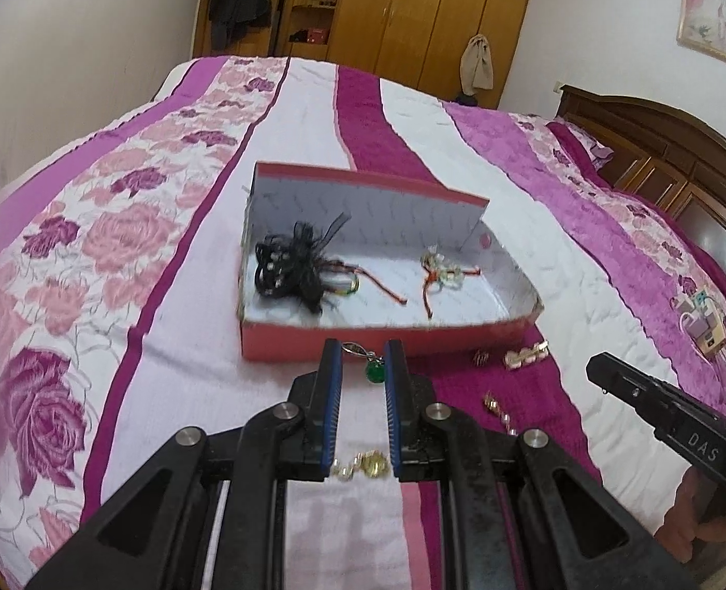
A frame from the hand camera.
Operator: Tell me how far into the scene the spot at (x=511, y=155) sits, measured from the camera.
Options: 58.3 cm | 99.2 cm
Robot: 99.2 cm
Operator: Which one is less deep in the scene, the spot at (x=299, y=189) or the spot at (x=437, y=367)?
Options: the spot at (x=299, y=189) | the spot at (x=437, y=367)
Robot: the spot at (x=437, y=367)
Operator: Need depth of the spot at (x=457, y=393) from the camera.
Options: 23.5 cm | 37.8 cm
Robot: 23.5 cm
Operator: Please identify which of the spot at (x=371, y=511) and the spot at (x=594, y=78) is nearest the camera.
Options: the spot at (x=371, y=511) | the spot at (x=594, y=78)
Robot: the spot at (x=371, y=511)
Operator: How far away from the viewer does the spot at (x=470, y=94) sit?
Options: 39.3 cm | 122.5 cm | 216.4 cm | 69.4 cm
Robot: 216.4 cm
